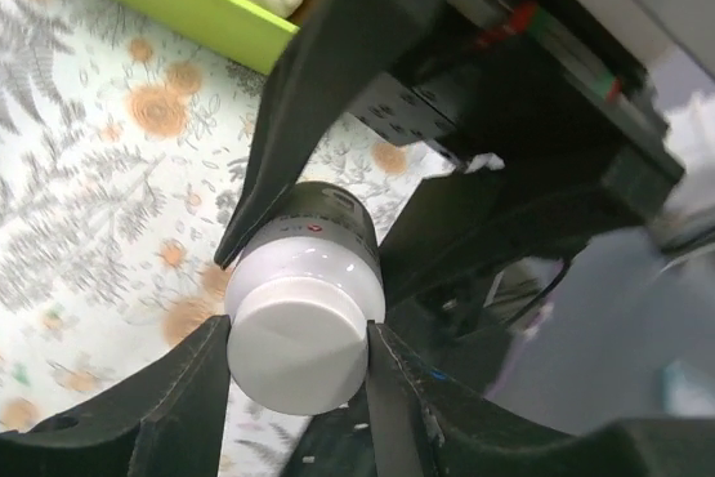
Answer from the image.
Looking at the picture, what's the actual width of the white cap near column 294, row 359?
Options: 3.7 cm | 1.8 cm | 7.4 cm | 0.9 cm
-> 3.7 cm
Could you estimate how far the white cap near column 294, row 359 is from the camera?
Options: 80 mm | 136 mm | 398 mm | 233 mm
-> 136 mm
